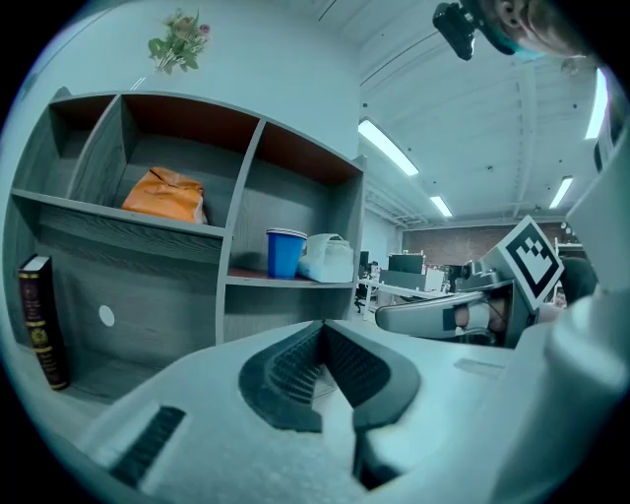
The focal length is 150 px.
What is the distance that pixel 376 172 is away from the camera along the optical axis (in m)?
2.58

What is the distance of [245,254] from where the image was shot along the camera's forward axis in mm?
322

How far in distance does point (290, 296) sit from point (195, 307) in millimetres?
232

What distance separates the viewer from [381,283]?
7.925 feet

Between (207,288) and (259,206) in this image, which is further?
(259,206)

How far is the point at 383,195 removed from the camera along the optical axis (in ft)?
10.39

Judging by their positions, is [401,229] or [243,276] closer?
[243,276]

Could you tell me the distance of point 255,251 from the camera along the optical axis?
33.5cm

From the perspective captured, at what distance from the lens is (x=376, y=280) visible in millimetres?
2645

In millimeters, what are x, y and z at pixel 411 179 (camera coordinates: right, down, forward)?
(1789, -1355, 2370)

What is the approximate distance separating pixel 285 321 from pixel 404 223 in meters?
5.34

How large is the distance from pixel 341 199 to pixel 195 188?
13.57 inches

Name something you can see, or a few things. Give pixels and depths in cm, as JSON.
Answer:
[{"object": "cup", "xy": [286, 253], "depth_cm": 25.6}]

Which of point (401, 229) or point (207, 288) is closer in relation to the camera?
point (207, 288)

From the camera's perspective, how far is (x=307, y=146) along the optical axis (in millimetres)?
276

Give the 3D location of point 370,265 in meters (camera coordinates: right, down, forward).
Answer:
(1.162, 0.306, 3.115)

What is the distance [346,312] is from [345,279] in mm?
91

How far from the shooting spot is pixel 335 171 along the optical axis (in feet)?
1.18
